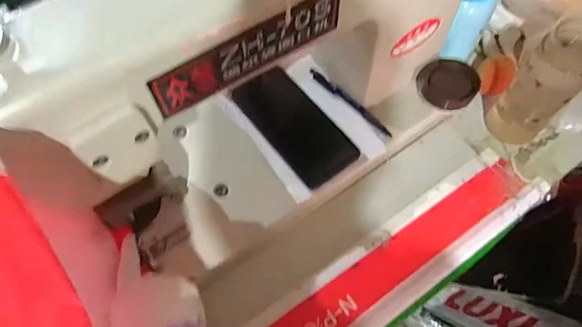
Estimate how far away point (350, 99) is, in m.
0.49
